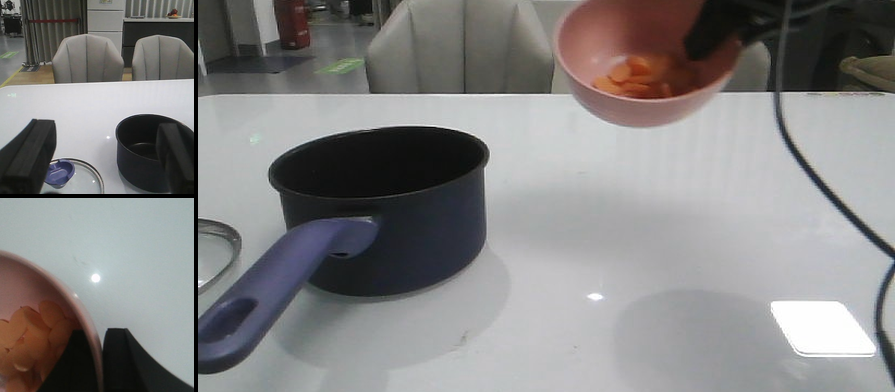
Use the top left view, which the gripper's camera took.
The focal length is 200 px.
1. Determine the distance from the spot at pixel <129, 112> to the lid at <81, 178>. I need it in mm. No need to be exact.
Roughly 320 mm in a straight line.
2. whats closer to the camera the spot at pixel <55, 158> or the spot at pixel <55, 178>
The spot at pixel <55, 178> is nearer the lens.
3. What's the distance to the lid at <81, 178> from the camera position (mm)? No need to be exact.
Roughly 434 mm.
